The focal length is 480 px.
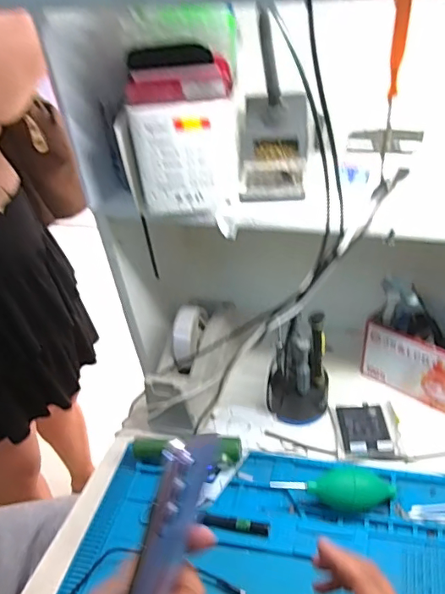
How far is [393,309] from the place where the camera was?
643 millimetres

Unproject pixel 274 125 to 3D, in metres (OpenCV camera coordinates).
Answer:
(0.061, -0.167, 0.602)

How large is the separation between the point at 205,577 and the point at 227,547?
4.2cm

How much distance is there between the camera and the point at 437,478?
0.529 meters

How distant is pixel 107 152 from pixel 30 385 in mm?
443

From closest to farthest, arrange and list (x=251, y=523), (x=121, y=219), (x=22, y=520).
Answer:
(x=251, y=523)
(x=121, y=219)
(x=22, y=520)

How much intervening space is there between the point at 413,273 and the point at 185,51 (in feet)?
1.405

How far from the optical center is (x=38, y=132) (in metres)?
0.821

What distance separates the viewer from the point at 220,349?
0.672 meters

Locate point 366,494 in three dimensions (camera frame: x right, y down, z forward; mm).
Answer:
(163, 222, 492)

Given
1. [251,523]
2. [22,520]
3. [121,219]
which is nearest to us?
[251,523]

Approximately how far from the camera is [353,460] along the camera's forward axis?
1.874 ft

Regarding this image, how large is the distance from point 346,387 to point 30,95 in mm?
592

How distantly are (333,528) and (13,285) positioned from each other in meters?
0.598

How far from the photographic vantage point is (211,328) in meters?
0.705

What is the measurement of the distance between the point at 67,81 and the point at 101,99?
0.207 feet

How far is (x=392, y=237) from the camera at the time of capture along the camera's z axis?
0.501 metres

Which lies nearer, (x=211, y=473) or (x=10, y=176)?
(x=211, y=473)

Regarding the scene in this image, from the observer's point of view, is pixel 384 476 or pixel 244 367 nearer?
pixel 384 476

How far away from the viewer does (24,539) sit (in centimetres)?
73.1

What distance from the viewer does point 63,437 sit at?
1228 millimetres

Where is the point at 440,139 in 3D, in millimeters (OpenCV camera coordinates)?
(226, -146, 548)
